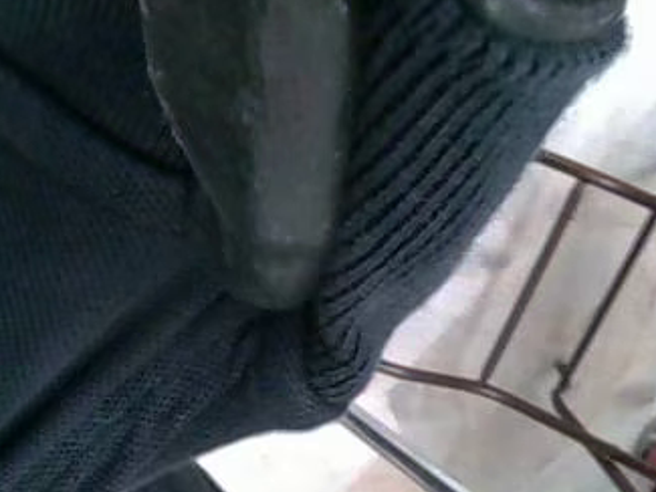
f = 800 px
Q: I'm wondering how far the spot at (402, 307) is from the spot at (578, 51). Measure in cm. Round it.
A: approx. 3 cm
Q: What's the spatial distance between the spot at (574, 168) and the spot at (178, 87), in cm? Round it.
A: approx. 113 cm
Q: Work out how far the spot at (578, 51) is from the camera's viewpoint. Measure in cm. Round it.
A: approx. 7 cm
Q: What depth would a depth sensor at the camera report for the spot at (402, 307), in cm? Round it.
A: approx. 9 cm
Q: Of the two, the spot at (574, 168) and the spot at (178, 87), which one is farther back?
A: the spot at (574, 168)
